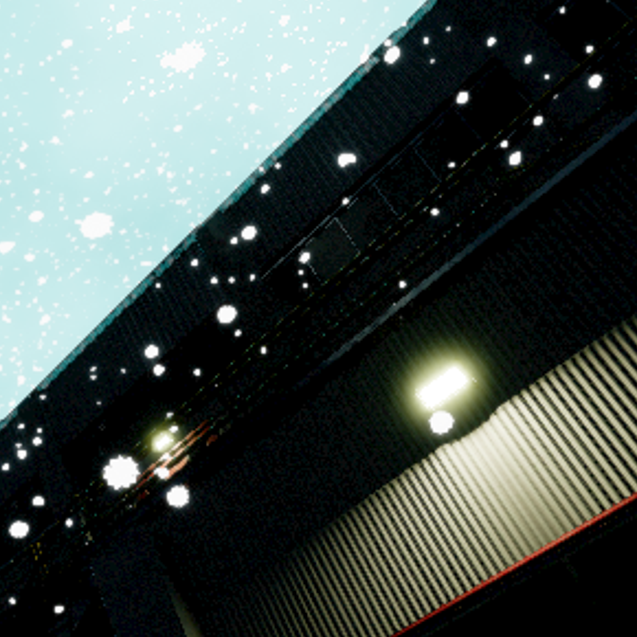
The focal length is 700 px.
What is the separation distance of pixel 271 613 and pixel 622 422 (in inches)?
144

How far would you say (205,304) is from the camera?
18.8m

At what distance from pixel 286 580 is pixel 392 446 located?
5.59 ft

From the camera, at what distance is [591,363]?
596 cm

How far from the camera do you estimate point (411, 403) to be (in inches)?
259

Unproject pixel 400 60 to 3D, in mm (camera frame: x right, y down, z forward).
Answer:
(1829, -5847, 17968)

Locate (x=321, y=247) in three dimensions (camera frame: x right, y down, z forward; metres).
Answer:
(0.01, -1.59, 17.67)

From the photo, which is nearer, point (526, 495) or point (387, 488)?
point (526, 495)

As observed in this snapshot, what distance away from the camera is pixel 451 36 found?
688 inches

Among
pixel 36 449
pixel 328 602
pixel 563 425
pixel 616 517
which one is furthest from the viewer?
pixel 36 449

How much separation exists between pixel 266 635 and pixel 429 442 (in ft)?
8.24

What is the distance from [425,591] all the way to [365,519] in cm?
85

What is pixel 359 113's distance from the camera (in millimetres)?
18128

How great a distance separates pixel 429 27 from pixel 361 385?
13240 mm

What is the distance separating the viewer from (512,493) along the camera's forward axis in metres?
5.91

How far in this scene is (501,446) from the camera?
6079 mm

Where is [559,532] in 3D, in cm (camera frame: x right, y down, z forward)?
(193, 176, 565)

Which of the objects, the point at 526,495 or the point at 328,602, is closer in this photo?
the point at 526,495

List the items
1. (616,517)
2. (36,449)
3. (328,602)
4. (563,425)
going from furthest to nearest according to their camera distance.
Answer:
(36,449)
(328,602)
(563,425)
(616,517)

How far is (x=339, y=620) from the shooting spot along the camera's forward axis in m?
6.26

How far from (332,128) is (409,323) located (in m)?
12.4

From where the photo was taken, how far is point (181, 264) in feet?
64.5
